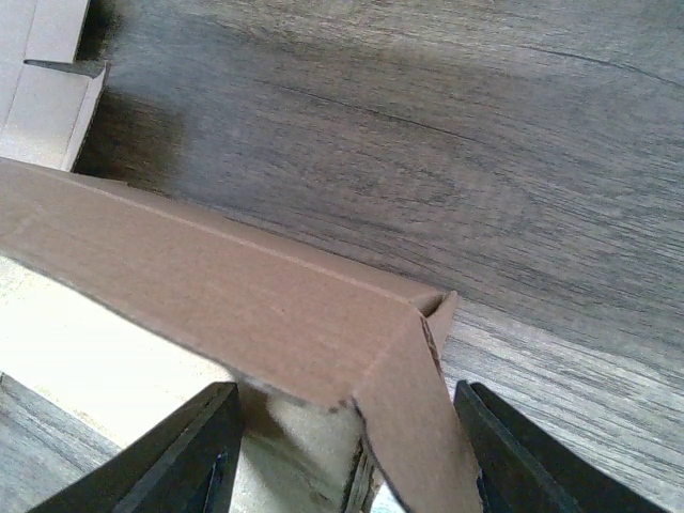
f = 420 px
How much do I need to move up or down, in my own frame, to center the gripper on the cardboard seen at (326, 331)? -> 22mm up.
The cardboard seen at (326, 331) sideways from the fingers: how far? -> 4mm to the left.
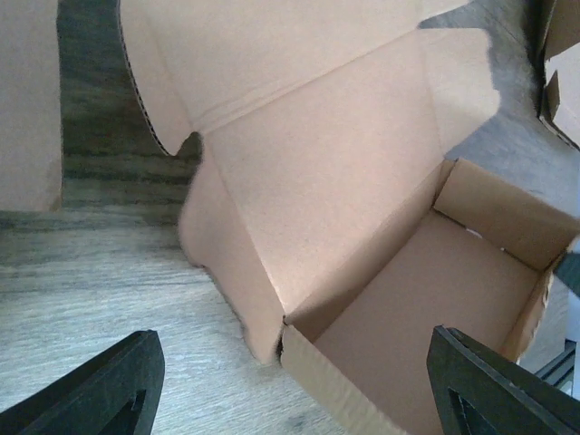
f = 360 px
How much do I need to move up or down, in my own frame, to center the gripper on the cardboard seen at (31, 149)? -> 49mm up.
The box seen at (345, 240) sideways from the fingers: how far? -> 28mm to the right.
